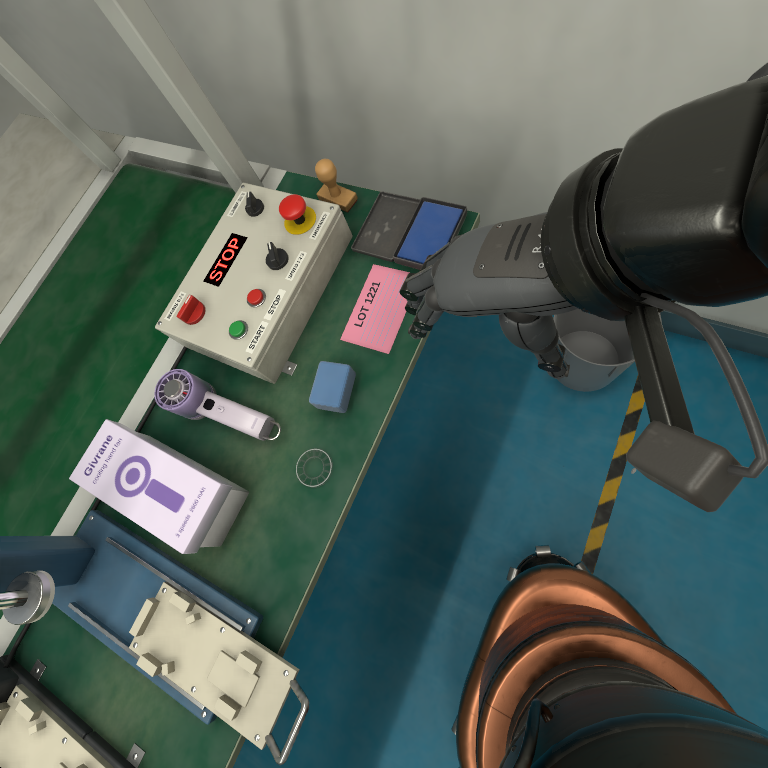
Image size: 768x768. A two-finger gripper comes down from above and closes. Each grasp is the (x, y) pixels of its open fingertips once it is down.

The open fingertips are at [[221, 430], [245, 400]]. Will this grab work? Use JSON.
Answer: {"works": true}

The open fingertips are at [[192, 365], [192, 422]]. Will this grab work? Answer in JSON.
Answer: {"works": true}

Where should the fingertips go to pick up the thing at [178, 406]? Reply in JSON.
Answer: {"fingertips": [[220, 431], [241, 396]]}

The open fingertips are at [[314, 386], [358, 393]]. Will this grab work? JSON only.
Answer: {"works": true}

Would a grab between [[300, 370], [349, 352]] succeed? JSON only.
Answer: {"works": false, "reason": "slips"}

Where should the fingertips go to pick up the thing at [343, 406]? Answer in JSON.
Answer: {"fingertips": [[309, 380], [366, 389]]}

